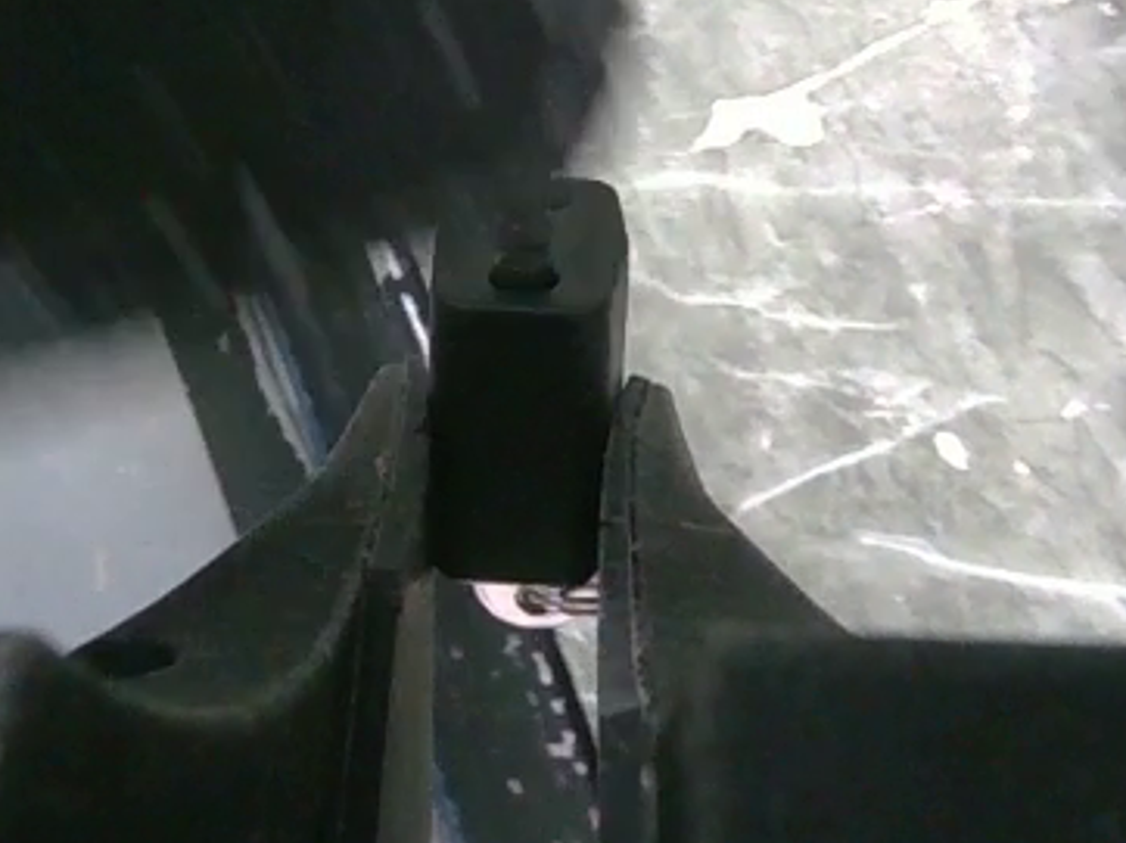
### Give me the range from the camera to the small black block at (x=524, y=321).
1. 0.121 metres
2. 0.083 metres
1. 0.121 metres

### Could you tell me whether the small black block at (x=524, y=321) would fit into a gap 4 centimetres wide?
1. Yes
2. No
1. Yes

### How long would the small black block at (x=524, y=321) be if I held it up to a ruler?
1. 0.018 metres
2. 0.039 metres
2. 0.039 metres

